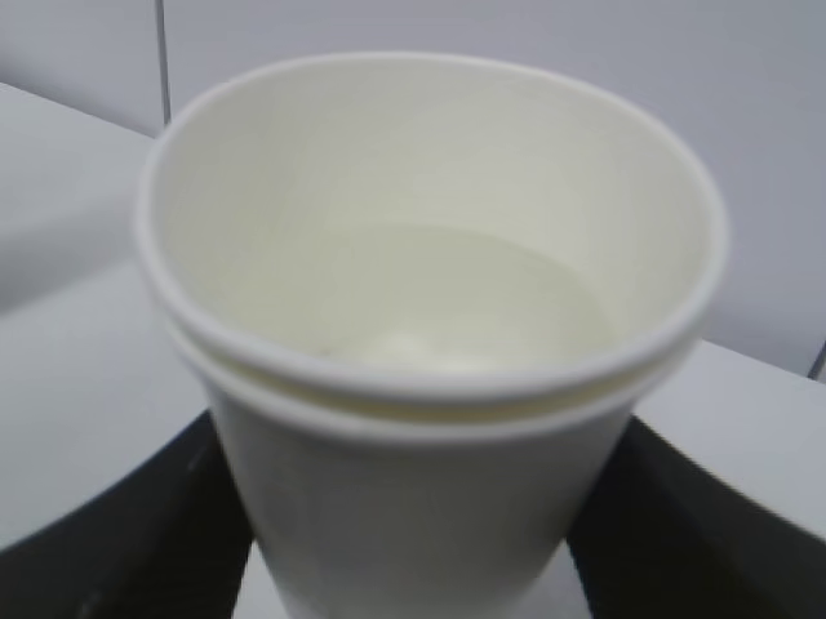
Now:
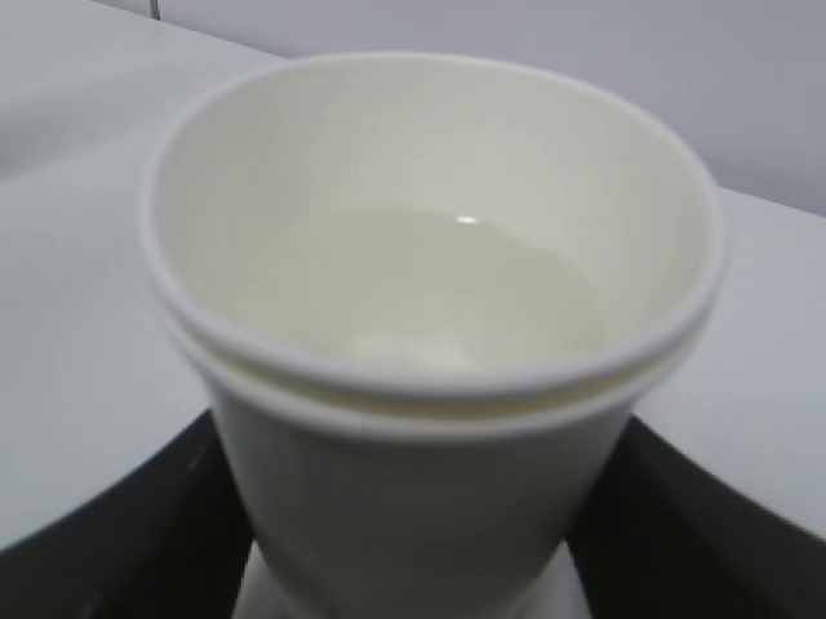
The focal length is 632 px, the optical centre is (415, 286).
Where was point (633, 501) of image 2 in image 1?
on the gripper
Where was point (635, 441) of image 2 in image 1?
on the gripper
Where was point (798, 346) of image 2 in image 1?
hidden
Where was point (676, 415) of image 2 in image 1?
hidden
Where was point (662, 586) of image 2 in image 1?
on the gripper
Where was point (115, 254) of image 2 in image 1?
[127, 404]
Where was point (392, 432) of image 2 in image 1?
moved
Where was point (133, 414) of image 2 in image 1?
hidden
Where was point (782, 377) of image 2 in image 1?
hidden
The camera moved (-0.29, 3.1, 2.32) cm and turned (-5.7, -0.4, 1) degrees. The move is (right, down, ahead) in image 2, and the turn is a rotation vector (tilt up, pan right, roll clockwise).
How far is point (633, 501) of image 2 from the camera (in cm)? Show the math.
Same point in image 1: it moves with the camera, so can't triangulate
Estimated depth ≈ 8.7 cm
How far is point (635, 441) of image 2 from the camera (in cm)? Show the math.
Same point in image 1: it moves with the camera, so can't triangulate
Estimated depth ≈ 9.4 cm
